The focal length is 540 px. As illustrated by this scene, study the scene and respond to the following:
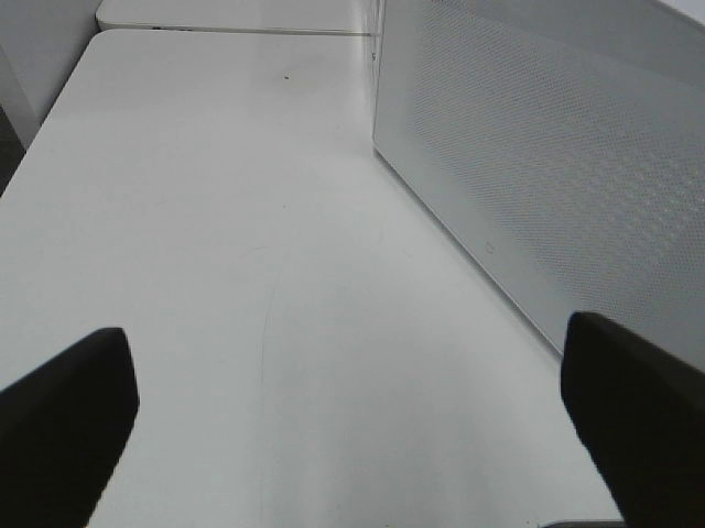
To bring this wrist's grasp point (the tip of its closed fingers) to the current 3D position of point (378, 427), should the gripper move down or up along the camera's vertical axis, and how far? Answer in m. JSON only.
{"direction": "down", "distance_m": 0.093}

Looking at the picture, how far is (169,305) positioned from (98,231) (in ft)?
0.35

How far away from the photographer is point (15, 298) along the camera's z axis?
0.42 m

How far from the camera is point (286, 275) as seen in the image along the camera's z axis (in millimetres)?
443

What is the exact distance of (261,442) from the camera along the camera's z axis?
35.2 cm

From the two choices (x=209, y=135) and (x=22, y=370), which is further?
(x=209, y=135)

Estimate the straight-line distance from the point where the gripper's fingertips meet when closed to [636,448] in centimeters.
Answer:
5.6

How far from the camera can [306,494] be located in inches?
13.06

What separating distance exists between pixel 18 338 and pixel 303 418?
0.712 ft

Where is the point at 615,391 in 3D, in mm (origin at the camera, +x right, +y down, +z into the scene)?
(49, 28, 102)

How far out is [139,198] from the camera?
49.7cm

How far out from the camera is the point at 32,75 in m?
0.56

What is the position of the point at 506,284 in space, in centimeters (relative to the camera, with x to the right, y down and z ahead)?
(12.3, 3.5, 43.0)

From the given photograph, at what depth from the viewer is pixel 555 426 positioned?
1.203 ft

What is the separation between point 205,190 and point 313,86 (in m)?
0.20

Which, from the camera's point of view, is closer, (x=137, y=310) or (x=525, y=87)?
(x=525, y=87)

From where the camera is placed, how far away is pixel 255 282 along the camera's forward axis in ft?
1.44

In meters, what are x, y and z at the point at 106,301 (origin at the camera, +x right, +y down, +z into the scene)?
(-0.188, 0.048, 0.421)

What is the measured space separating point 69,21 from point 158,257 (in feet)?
1.22

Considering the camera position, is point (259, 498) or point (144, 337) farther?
point (144, 337)

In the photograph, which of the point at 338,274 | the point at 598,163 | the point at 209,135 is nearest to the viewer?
the point at 598,163

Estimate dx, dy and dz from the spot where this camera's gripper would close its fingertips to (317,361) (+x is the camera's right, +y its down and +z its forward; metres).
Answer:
(-0.023, 0.056, 0.271)

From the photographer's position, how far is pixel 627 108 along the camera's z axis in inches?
11.05

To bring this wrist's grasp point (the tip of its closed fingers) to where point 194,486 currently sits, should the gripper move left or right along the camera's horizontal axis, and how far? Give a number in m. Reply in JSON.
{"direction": "left", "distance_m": 0.095}

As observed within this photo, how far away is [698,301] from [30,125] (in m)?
0.61

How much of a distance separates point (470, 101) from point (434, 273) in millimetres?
141

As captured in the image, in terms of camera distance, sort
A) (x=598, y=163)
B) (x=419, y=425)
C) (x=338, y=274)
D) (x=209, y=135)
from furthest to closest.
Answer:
(x=209, y=135)
(x=338, y=274)
(x=419, y=425)
(x=598, y=163)
